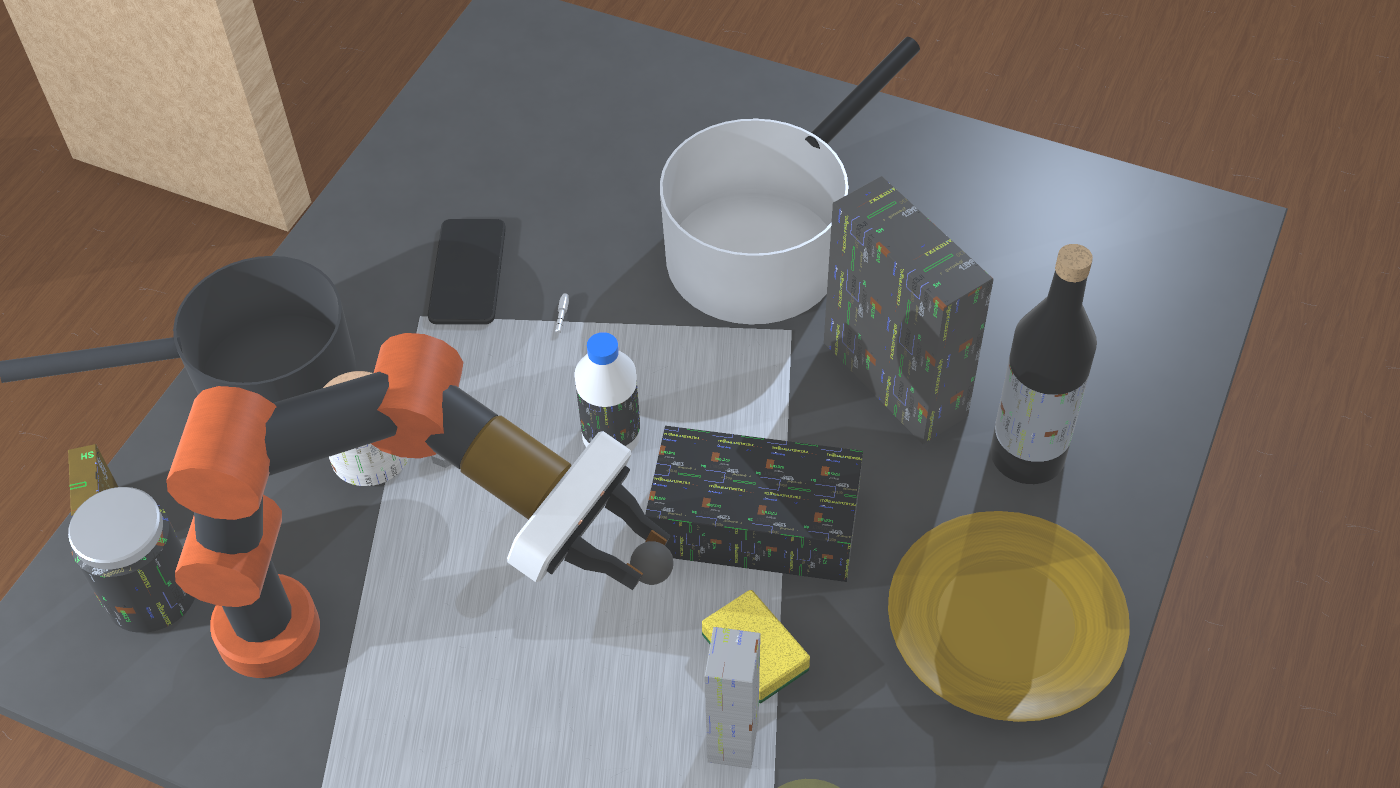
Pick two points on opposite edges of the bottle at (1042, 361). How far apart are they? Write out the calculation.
Real span ≈ 7.4 cm
Edge pixels: (1010, 353), (1088, 374)
Span in pixels = sqrt((1088 - 1010)^2 + (374 - 353)^2) = 81 px
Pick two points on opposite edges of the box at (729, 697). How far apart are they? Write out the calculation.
Real span ≈ 4.5 cm
Edge pixels: (705, 697), (758, 698)
Span in pixels = sqrt((758 - 705)^2 + (698 - 697)^2) = 53 px
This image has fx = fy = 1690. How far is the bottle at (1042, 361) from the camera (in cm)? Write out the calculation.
Depth = focal length * real span / span in pixels = 1690 * 7.4 / 81 = 154.4 cm
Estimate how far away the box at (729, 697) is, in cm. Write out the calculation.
Depth = focal length * real span / span in pixels = 1690 * 4.5 / 53 = 143.5 cm
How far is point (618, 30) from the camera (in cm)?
211.4
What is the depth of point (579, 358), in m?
1.801
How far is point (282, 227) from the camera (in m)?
2.748
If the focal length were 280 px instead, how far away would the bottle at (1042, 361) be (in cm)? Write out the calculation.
Depth = focal length * real span / span in pixels = 280 * 7.4 / 81 = 25.6 cm
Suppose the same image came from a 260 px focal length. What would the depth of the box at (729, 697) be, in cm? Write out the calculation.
Depth = focal length * real span / span in pixels = 260 * 4.5 / 53 = 22.1 cm
